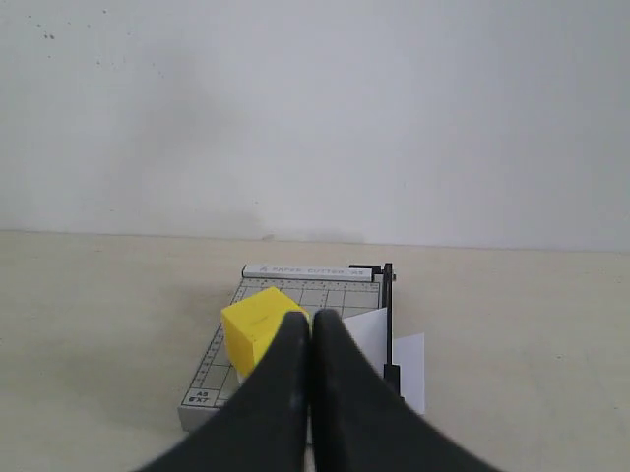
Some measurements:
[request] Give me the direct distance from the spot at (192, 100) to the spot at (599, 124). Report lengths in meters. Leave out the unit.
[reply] 0.527
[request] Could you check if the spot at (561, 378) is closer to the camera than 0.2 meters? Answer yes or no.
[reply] no
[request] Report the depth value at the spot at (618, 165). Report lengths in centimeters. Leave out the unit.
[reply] 61.6
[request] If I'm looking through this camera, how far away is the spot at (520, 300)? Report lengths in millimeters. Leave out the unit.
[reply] 594
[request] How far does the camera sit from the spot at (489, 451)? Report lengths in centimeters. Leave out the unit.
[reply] 41.5
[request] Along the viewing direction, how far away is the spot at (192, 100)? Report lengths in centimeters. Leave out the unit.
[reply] 68.2
